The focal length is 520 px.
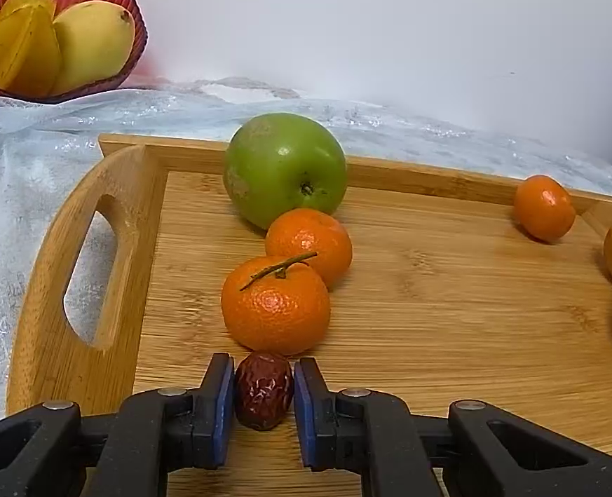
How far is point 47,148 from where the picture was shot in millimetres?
305

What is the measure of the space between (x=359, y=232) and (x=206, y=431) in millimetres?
189

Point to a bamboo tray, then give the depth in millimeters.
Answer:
[446, 306], 236 millimeters

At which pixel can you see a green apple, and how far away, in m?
(286, 169), 0.230 m

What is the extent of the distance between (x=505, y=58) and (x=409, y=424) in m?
0.650

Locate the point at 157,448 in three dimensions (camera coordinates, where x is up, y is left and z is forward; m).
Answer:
(-0.033, 0.024, 0.079)

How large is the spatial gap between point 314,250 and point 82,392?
107 millimetres

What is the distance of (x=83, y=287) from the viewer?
0.200 m

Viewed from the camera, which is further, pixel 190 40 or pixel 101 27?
pixel 190 40

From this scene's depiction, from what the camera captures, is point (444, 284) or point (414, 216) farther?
point (414, 216)

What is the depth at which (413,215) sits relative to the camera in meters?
0.304

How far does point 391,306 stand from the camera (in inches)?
9.02

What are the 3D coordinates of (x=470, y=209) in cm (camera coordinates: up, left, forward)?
(2.5, -10.6, 32.5)

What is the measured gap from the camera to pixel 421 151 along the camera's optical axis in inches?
17.43

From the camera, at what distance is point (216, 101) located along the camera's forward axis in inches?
16.62

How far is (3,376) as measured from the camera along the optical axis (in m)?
0.162

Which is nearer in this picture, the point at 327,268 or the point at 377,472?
the point at 377,472

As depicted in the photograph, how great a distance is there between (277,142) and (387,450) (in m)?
0.172

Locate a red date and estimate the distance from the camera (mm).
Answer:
(265, 390), 155 mm

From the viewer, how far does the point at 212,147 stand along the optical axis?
0.978 ft
